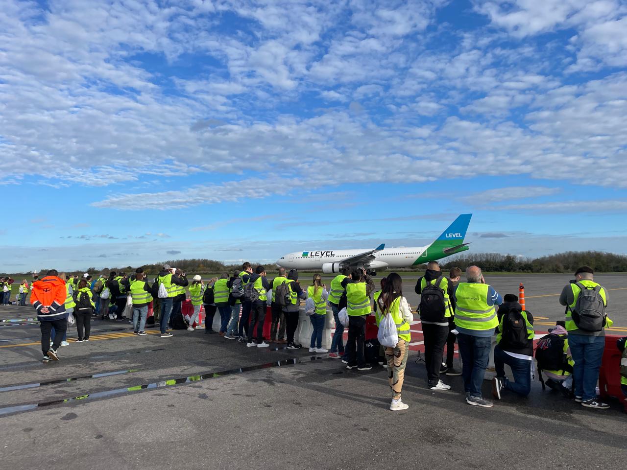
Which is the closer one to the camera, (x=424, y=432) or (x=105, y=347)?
(x=424, y=432)

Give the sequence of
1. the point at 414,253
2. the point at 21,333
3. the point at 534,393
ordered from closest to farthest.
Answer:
1. the point at 534,393
2. the point at 21,333
3. the point at 414,253

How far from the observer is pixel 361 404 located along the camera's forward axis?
634 cm

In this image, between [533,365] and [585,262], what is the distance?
83.6 m

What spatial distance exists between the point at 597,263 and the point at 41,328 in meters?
88.2

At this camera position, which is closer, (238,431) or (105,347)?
(238,431)

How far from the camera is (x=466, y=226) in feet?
164

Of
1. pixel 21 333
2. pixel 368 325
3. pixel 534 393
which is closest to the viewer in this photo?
pixel 534 393

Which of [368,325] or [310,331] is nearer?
[368,325]

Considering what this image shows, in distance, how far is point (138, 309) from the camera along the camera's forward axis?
12.9 metres

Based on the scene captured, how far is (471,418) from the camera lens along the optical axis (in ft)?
18.7

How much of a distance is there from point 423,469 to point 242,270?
8.18 m

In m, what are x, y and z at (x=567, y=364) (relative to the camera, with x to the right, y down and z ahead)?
(3.95, 2.01, 6.67)

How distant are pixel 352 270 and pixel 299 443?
4383mm

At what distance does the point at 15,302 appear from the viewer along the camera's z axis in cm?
2908

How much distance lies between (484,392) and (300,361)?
12.7 feet

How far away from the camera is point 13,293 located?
41.4 meters

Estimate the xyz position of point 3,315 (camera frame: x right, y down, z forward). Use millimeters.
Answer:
(-15140, 3908, 20938)

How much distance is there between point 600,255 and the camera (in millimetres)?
79062

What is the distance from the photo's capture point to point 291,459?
4477 mm

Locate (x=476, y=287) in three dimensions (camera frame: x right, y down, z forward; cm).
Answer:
(247, 80, 650)

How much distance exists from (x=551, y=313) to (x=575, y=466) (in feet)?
46.3

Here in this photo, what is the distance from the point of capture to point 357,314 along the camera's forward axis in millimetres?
8328
